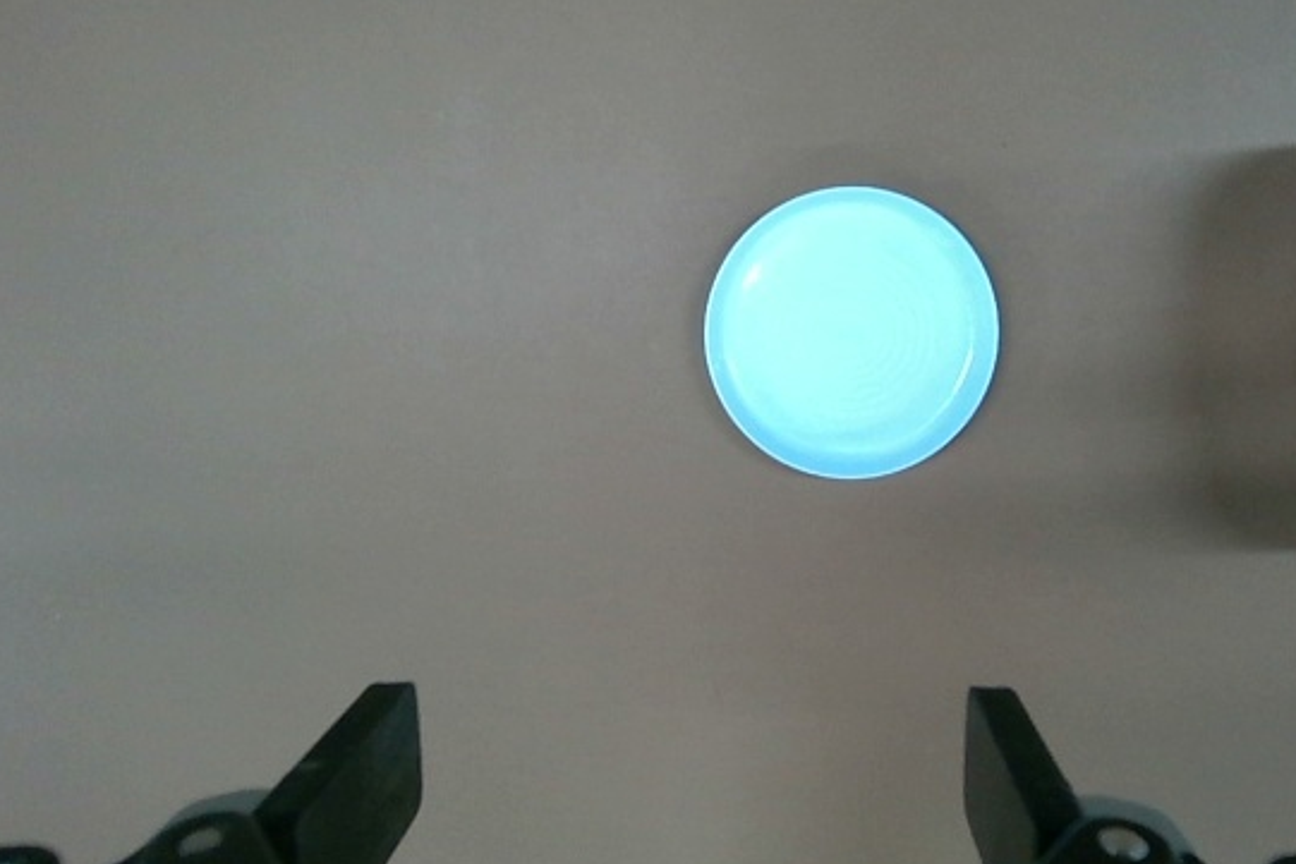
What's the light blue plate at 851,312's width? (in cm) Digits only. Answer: 18.6
